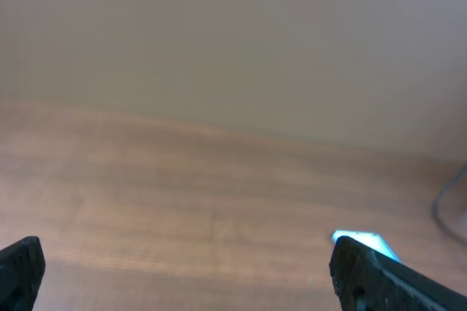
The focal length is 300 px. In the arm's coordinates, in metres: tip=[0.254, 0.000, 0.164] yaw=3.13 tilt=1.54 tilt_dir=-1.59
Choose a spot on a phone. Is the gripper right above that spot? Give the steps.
Phone: pixel (375, 239)
Going straight down, the gripper lands: below the image
Offset right in the image ≈ 0.287 m
Offset up in the image ≈ 0.224 m
Image right, in the arm's axes = (cos(yaw), sin(yaw)) = (cos(3.13), sin(3.13)) = (-1.000, 0.012)
Image up, in the arm's axes = (-sin(yaw), cos(yaw)) = (-0.012, -1.000)
Move = offset right × image right + offset up × image up = 0.287 × (-1.000, 0.012) + 0.224 × (-0.012, -1.000) = (-0.290, -0.221) m
New position = tip + move = (0.254, 0.000) + (-0.290, -0.221) = (-0.036, -0.221) m
Length of the move = √((-0.290)² + (-0.221)²) = 0.365 m
Lined up (within 0.02 m)? 0.365 ≥ 0.02, so no
